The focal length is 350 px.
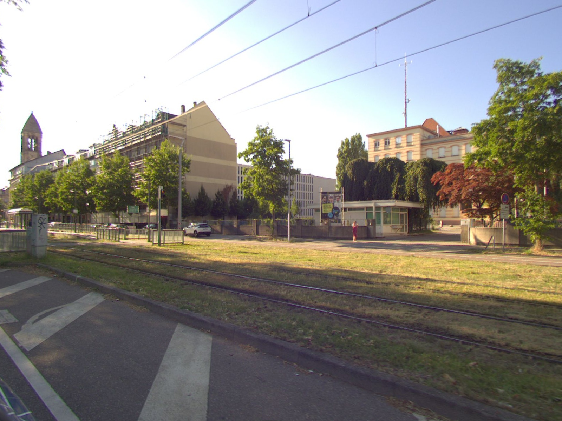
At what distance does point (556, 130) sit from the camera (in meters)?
18.3

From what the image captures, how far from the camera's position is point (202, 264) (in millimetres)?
11968

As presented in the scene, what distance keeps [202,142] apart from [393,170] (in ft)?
110

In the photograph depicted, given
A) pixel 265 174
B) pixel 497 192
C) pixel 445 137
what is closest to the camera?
pixel 497 192

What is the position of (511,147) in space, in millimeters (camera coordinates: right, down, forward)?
(11659, -3109, 17953)

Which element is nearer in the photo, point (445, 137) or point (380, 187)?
point (380, 187)

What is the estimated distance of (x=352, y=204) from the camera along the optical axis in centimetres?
3451

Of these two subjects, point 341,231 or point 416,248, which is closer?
point 416,248

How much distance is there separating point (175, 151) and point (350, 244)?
90.4 feet

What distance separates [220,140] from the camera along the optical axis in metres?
61.0

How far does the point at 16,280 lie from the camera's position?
26.3ft

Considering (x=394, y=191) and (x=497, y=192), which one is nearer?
(x=497, y=192)

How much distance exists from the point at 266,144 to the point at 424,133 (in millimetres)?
59764

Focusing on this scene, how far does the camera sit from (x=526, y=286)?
852cm

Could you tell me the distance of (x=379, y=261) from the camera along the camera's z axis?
14.1 m

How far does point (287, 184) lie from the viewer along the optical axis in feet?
99.9

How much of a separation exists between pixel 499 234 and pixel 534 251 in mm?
4863

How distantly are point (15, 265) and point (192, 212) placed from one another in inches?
1739

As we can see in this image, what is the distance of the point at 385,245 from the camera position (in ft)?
87.1

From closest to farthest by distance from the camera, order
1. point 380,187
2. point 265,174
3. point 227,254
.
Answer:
point 227,254, point 265,174, point 380,187

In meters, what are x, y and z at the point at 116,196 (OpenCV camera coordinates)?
(-24.94, -2.05, 52.47)

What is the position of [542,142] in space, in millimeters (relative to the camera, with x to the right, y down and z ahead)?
(12484, -3141, 17031)

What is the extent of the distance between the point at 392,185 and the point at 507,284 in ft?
93.4
